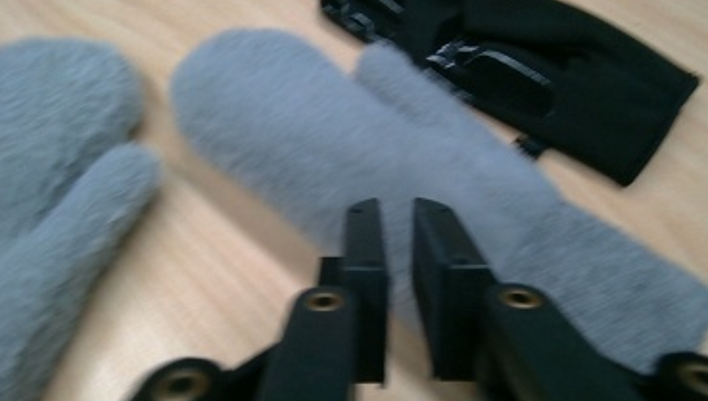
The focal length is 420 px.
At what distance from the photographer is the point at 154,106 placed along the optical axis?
211 millimetres

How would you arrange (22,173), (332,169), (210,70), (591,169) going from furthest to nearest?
1. (591,169)
2. (22,173)
3. (210,70)
4. (332,169)

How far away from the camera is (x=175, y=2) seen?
252mm

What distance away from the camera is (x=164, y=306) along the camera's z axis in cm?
16.3

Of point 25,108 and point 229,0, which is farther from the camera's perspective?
point 229,0

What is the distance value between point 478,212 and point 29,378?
157 millimetres

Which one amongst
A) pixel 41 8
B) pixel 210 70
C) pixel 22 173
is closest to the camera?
pixel 210 70

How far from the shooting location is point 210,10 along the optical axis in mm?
248

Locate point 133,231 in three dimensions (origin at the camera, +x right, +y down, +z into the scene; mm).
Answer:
(-94, 13, 178)

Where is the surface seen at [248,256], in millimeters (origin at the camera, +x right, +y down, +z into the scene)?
(-44, 23, 173)

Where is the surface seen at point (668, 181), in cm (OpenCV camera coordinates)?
(14.9, -0.9, 19.4)

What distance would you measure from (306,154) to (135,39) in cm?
17.4

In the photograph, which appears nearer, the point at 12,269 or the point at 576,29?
the point at 12,269

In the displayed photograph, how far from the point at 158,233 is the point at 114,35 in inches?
5.23

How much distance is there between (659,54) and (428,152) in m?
0.175

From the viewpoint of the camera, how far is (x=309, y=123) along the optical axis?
12.7cm

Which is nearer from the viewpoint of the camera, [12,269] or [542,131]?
[12,269]

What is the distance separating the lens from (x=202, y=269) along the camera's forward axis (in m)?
0.170

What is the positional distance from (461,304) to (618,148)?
6.45 inches

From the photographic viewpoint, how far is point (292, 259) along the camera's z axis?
0.173 m

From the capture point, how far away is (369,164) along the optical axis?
0.119 metres

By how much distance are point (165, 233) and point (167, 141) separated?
49mm

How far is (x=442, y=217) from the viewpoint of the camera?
3.45 inches
